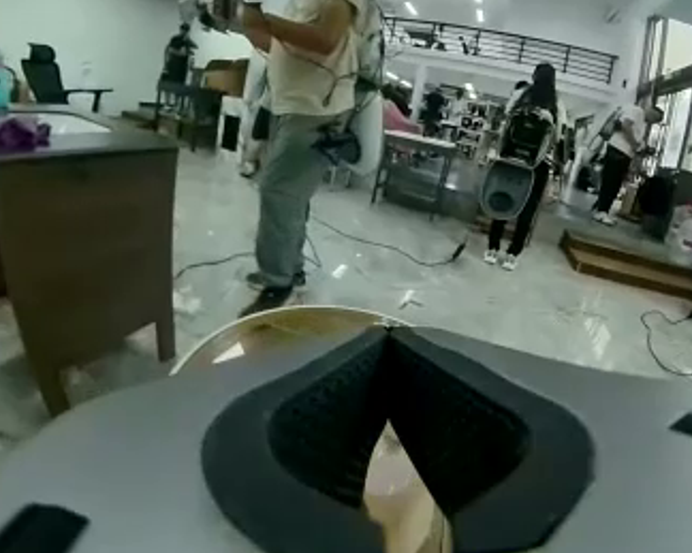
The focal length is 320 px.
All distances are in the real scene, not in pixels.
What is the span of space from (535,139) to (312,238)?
5.523ft

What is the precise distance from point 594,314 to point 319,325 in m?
1.945

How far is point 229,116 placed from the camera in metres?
3.336

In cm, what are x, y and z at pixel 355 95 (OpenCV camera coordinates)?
(2.6, -71.7, 114.2)

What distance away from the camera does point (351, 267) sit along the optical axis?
197.8 centimetres

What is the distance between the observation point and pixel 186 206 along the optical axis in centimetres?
226.9

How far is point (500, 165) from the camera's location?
1921mm

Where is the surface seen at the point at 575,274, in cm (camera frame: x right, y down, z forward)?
(187.7, 9.2, 234.2)

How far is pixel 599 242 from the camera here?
258.1cm

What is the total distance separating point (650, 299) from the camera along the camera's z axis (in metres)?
2.016

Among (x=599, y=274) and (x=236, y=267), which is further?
(x=599, y=274)

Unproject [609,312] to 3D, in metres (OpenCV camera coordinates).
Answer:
(1.740, 0.366, 1.838)

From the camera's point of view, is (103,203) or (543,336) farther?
(543,336)

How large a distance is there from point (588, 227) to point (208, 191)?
3.882 meters

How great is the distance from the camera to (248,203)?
256.4 cm

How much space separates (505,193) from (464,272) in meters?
0.614

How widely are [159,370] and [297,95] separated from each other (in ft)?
3.536

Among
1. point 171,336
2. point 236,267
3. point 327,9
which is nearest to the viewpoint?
point 327,9

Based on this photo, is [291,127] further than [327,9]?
Yes

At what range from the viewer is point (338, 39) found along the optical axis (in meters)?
0.892

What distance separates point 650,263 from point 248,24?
3567 millimetres

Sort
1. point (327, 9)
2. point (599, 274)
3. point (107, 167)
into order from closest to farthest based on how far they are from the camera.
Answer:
1. point (107, 167)
2. point (327, 9)
3. point (599, 274)

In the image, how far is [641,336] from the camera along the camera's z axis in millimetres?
1589
